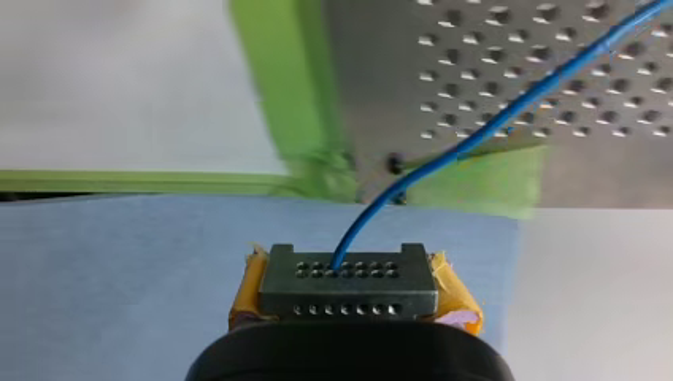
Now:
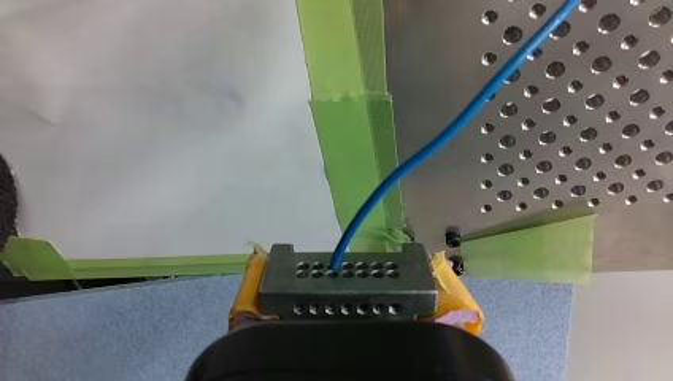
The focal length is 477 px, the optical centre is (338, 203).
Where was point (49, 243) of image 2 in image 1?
out of view
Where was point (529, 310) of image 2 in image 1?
[475, 241]
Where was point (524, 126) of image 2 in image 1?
[472, 41]
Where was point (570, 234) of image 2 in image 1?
[516, 165]
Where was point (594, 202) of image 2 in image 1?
[542, 131]
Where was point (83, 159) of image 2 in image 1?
out of view
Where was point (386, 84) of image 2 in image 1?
out of view
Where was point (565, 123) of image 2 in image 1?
[517, 39]
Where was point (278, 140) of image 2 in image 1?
[198, 45]
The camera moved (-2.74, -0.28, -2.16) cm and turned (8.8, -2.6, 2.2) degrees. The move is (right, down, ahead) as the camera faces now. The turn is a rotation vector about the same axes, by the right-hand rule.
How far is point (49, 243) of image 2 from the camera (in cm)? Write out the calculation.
Same point in image 1: out of view, so can't triangulate
Depth by eye ≈ 38.7 cm
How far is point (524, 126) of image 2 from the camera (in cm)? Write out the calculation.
Same point in image 1: (472, 41)
Lens distortion: small
Without the rotation = (472, 41) rotated by (-8.8, 2.6, -2.2) degrees = (485, 112)
Parallax in x = 485 - 524 = -39 px
Pixels from centre = 485 - 338 = 147 px
Depth = (focal length * move right - pixels from centre * move ahead) / parallax = (477 * (-2.74) - 147 * (-2.16)) / (-39) = (-1306.98 - (-317.52)) / (-39) = -989.46 / (-39) = 25.4 cm
